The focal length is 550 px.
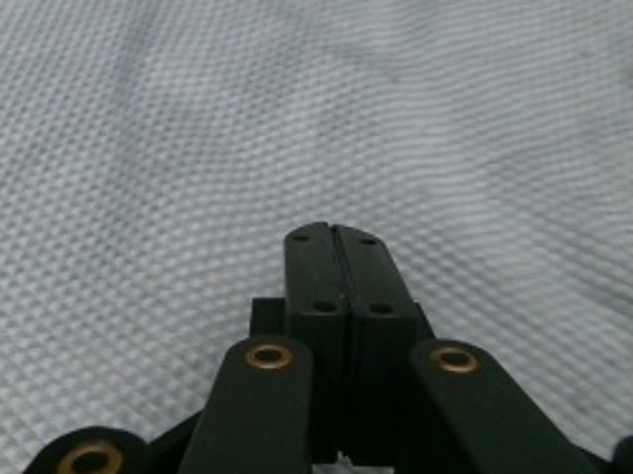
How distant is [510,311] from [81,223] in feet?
0.31

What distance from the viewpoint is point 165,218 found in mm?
121

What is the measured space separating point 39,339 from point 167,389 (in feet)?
0.13

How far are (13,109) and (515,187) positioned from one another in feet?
0.41

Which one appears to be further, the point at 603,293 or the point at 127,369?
the point at 603,293

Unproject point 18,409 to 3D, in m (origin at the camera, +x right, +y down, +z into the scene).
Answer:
(-0.049, 0.028, 0.086)

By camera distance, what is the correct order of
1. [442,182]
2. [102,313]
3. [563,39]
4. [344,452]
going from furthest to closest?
[563,39] > [442,182] > [102,313] > [344,452]

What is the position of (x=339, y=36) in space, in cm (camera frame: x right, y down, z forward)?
(0.6, -5.4, 15.1)

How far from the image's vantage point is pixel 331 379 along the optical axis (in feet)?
0.26

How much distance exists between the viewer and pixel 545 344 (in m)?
0.11

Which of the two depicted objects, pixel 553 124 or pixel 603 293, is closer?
pixel 603 293

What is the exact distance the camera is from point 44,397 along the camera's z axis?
87mm

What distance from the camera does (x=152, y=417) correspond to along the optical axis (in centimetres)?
8.7

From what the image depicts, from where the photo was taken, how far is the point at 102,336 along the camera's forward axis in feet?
0.35

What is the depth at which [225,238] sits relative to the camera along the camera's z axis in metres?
0.12

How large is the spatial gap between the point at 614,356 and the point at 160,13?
13.9 cm

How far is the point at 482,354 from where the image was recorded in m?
0.07

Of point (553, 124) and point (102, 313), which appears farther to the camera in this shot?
point (553, 124)

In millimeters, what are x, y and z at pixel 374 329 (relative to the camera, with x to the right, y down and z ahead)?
(8, 13, 76)

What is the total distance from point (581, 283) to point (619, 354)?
0.054 ft

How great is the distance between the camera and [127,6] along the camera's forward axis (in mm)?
150

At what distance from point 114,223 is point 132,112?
0.03 meters

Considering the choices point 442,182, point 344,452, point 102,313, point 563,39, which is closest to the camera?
point 344,452
